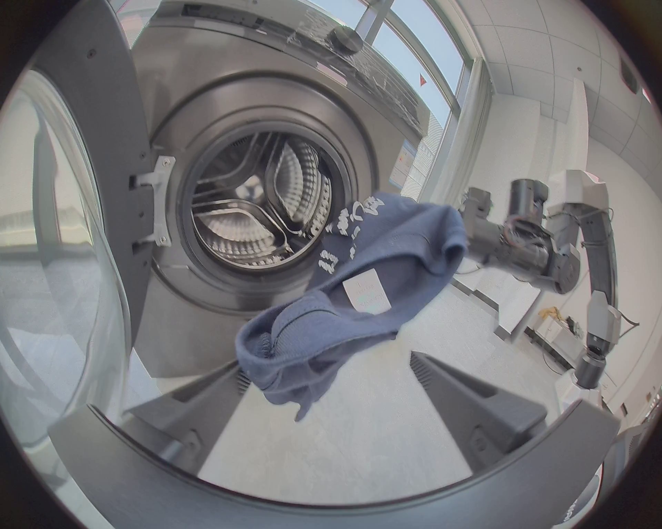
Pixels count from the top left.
### Which of pixel x=457, y=313 and pixel x=300, y=275 is at the front, depth-wise? Answer in JSON.
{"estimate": "pixel x=300, y=275"}

### Between pixel x=264, y=222 and pixel x=233, y=332, what's closest to the camera? Answer in JSON.
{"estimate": "pixel x=233, y=332"}

### please estimate depth for pixel x=232, y=355
In cm, please. Answer in JSON.
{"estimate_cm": 40.1}

### Depth estimate for pixel x=403, y=393, please. In cm, please. Answer in JSON.
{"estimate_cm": 54.9}

### Report the depth value at pixel x=337, y=186. In cm, please. Answer in JSON.
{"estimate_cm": 34.6}

### need distance pixel x=403, y=393 to pixel x=300, y=275
In cm, please. Answer in JSON.
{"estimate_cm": 58.9}

